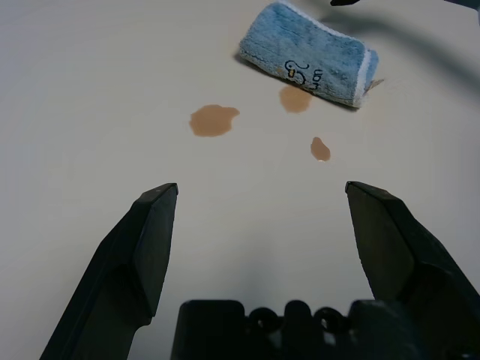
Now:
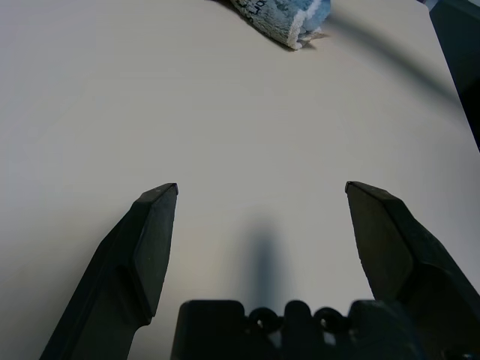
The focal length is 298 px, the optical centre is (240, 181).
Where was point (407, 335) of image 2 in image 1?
on the gripper
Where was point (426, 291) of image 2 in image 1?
on the gripper
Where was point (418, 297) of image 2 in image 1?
on the gripper
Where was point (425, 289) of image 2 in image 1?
on the gripper
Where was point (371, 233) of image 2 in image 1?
on the gripper
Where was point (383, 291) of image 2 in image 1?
on the gripper
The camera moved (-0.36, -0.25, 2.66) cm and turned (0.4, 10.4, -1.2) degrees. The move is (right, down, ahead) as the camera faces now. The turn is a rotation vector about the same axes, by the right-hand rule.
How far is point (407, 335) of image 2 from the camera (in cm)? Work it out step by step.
In image 1: it moves with the camera, so can't triangulate
Depth ≈ 5.5 cm
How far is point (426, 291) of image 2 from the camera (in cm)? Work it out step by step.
In image 1: it moves with the camera, so can't triangulate
Depth ≈ 7.5 cm
